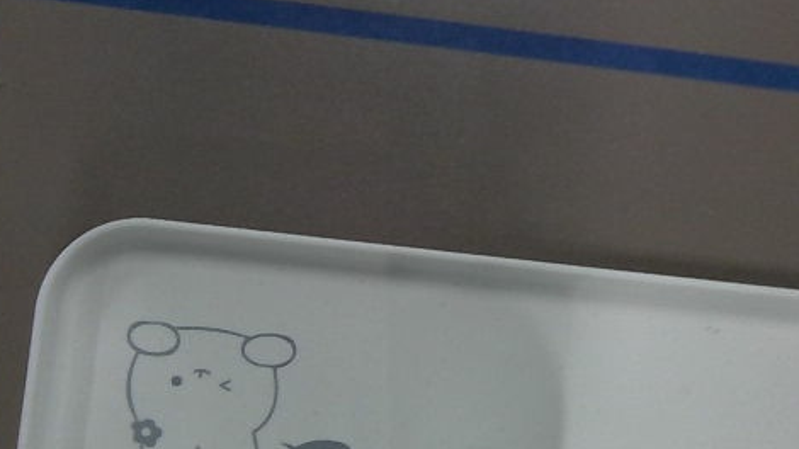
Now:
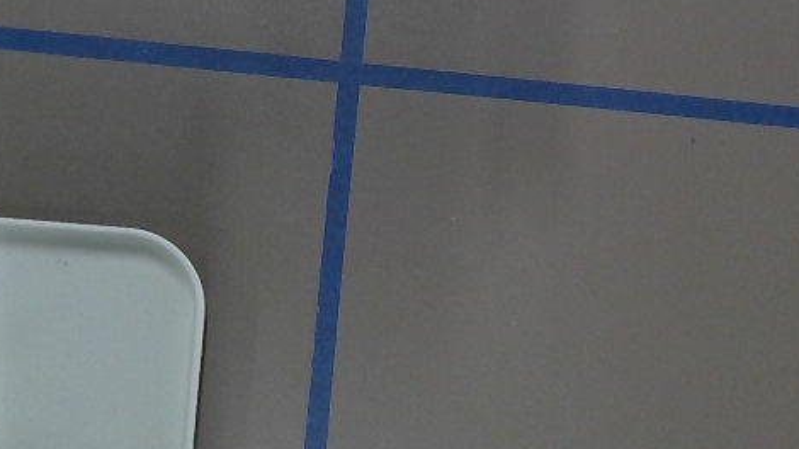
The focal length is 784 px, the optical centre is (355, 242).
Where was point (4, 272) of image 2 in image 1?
[646, 340]
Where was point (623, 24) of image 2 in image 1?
out of view
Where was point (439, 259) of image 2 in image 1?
out of view
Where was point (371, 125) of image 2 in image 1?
out of view
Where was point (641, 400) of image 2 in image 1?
out of view
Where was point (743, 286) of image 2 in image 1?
out of view
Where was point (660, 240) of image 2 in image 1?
out of view
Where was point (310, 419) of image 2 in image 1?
out of view
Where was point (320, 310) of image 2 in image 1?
out of view
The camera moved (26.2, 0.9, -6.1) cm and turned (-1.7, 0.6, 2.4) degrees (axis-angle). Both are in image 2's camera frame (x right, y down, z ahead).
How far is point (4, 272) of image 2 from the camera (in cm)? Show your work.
In image 1: (646, 340)
Lens distortion: small
Corrected for the turn = (646, 340) rotated by (1.7, -0.6, -2.4) degrees = (639, 304)
Parallax in x = 639 - 4 = 635 px
Pixels from centre = 639 - 355 = 284 px
Depth = (focal length × move right - pixels from centre × move ahead) / parallax = (784 × 26.2 - 284 × (-6.1)) / 635 = (20540.8 - (-1732.4)) / 635 = 22273.2 / 635 = 35.1 cm
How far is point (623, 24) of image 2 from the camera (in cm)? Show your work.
In image 1: out of view, so can't triangulate
Depth by eye ≈ 37.1 cm
